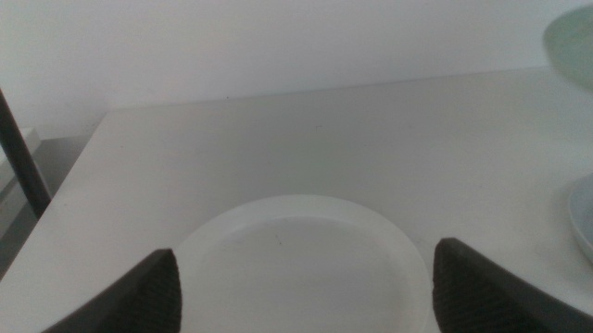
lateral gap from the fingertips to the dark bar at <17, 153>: Left: 267 millimetres
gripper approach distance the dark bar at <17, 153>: 276 millimetres
